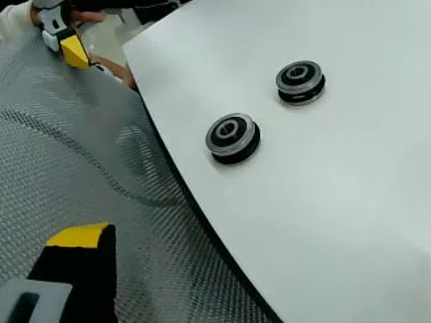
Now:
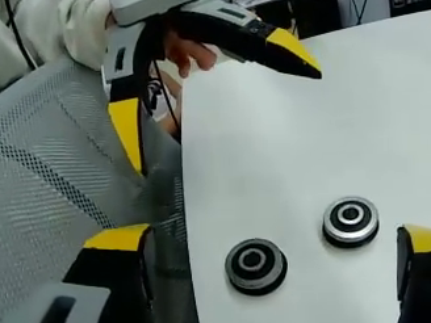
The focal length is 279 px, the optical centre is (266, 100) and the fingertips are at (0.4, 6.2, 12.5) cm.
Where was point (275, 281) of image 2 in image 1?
[252, 141]
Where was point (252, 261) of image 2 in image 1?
[228, 130]
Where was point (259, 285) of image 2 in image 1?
[238, 148]
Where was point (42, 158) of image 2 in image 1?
[27, 113]
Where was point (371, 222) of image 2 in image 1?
[315, 75]
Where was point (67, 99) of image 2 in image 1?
[32, 67]
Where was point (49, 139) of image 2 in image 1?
[28, 99]
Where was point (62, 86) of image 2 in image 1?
[25, 58]
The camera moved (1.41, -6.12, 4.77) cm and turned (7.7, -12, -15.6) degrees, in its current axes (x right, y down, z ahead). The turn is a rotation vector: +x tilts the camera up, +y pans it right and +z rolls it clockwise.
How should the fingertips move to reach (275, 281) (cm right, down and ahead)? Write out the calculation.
Same point in image 1: (252, 141)
Lens distortion: too large to triangulate
Depth ~ 15.8 cm
Right of the camera ~ 0.6 cm
Down from the camera ~ 12.1 cm
From the fingertips = (right, down, depth) - fingertips = (0.6, 12.1, 15.8) - (0.4, 6.2, 12.5) = (0.2, 5.9, 3.3) cm
Between the fingers? no
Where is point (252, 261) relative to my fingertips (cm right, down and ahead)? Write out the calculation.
Same point in image 1: (228, 130)
Lens distortion: too large to triangulate
Depth ~ 17.2 cm
Right of the camera ~ -1.0 cm
Down from the camera ~ 11.3 cm
From the fingertips = (right, down, depth) - fingertips = (-1.0, 11.3, 17.2) - (0.4, 6.2, 12.5) = (-1.4, 5.1, 4.7) cm
Between the fingers? no
